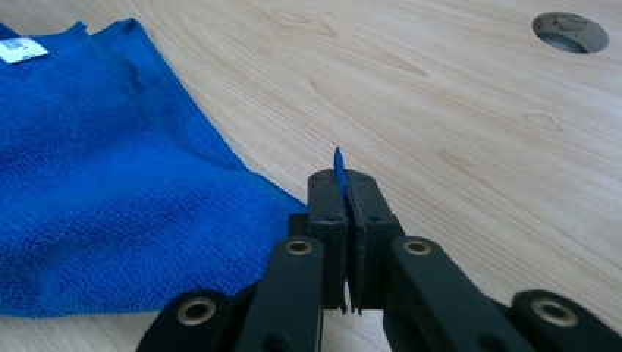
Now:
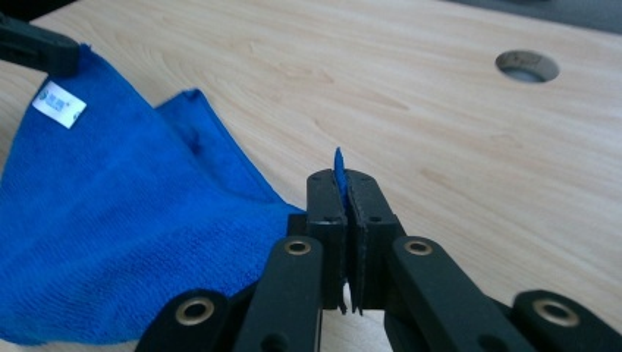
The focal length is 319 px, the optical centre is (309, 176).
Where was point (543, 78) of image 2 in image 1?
[585, 49]
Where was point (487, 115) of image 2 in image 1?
[521, 89]
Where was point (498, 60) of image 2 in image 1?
[534, 23]
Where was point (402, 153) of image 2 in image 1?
[417, 129]
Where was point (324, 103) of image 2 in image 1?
[324, 61]
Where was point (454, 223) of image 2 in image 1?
[477, 222]
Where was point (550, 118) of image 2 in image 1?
[597, 97]
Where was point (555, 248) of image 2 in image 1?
[600, 261]
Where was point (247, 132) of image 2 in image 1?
[226, 91]
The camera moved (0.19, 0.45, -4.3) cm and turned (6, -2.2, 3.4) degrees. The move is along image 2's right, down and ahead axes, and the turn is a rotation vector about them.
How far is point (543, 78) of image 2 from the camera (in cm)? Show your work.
Same point in image 1: (585, 49)
Lens distortion: small
With the camera's turn undone = (585, 49) rotated by (-6, 2.2, -3.4) degrees = (589, 67)
Parallax in x = 589 - 543 = 46 px
Pixels from centre = 589 - 309 = 280 px
Depth = (focal length · move right - pixels from centre · move ahead) / parallax = (319 · 0.19 - 280 · (-4.3)) / 46 = (60.61 - (-1204)) / 46 = 1264.61 / 46 = 27.5 cm
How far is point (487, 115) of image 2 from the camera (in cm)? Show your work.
Same point in image 1: (521, 89)
Lens distortion: small
With the camera's turn undone = (521, 89) rotated by (-6, 2.2, -3.4) degrees = (529, 110)
Parallax in x = 529 - 487 = 42 px
Pixels from centre = 529 - 309 = 220 px
Depth = (focal length · move right - pixels from centre · move ahead) / parallax = (319 · 0.19 - 220 · (-4.3)) / 42 = (60.61 - (-946)) / 42 = 1006.61 / 42 = 24.0 cm
